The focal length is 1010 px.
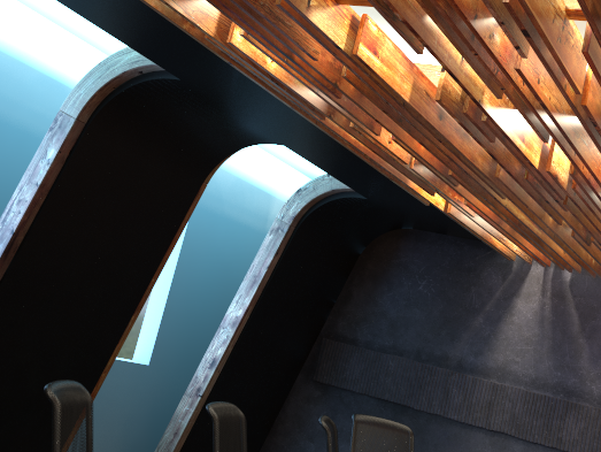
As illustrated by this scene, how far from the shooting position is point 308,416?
1091 centimetres

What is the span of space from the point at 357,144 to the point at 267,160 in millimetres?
4724

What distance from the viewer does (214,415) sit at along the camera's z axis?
4820mm

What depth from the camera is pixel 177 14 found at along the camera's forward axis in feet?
15.8

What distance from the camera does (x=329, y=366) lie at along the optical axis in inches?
429

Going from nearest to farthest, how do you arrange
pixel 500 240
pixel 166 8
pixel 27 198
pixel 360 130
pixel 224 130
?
pixel 166 8 → pixel 360 130 → pixel 27 198 → pixel 224 130 → pixel 500 240

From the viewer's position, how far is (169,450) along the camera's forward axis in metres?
9.65

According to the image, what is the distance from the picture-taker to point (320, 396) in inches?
429

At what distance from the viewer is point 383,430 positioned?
7.90 metres

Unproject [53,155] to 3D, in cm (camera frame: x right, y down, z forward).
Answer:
(-165, -47, 671)

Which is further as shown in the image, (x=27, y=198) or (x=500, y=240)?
(x=500, y=240)

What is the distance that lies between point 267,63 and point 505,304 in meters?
5.70

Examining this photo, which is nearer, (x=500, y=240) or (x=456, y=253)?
(x=500, y=240)

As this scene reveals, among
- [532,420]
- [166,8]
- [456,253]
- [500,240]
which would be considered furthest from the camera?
[456,253]

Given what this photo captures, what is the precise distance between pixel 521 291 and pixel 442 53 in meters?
6.20

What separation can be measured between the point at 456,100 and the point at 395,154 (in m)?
1.39

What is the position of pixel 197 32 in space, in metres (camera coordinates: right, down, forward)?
(-0.52, -0.97, 5.00)

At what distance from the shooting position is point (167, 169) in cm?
768

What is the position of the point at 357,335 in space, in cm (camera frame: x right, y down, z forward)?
(60, 113, 1086)

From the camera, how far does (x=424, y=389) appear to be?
1041 cm

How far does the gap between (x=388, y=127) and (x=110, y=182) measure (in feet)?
7.59

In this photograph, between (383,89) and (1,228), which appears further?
(1,228)

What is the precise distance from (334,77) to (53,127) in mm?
2434
